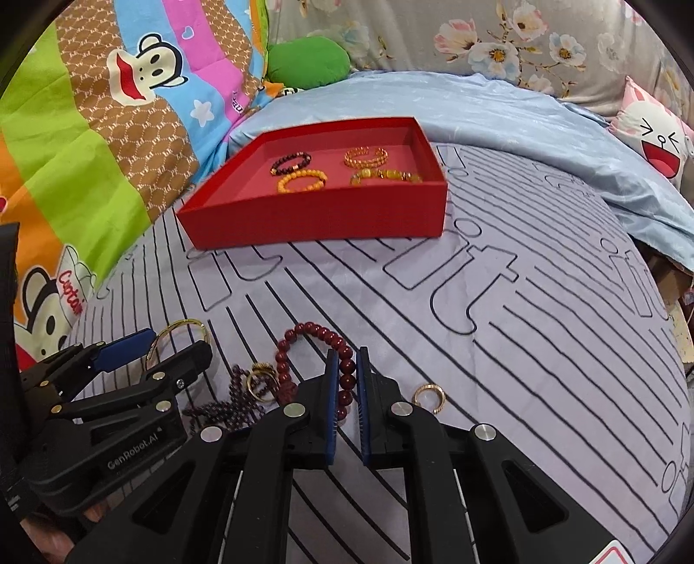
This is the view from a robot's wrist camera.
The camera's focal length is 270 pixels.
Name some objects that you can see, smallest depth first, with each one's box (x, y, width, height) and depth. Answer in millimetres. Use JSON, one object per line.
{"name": "dark red bead bracelet", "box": [275, 321, 82, 100], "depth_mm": 121}
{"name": "gold ring", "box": [246, 363, 32, 40], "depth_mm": 151}
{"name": "red box", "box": [177, 117, 270, 133], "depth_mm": 199}
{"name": "gold bracelet", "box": [350, 168, 72, 18], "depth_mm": 279}
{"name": "gold bracelet", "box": [277, 169, 50, 24], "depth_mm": 301}
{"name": "gold bracelet", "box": [344, 147, 44, 22], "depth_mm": 312}

